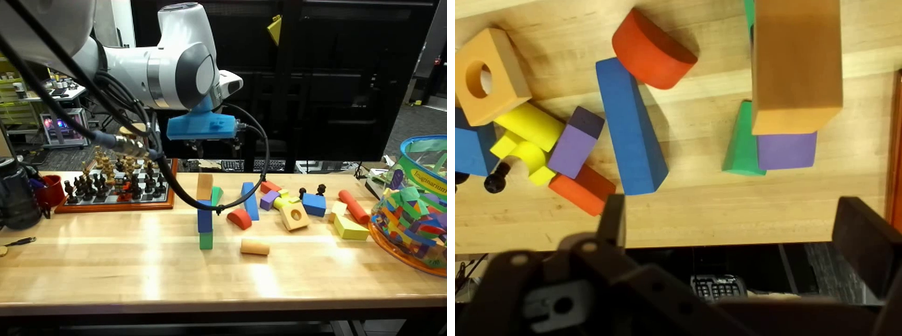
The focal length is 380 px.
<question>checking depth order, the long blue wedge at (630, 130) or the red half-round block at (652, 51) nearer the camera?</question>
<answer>The red half-round block.</answer>
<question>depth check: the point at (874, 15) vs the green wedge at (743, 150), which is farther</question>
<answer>The green wedge at (743, 150).</answer>
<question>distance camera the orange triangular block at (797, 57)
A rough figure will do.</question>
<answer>Approximately 18cm.</answer>
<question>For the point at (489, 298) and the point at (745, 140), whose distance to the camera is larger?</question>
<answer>The point at (745, 140).</answer>
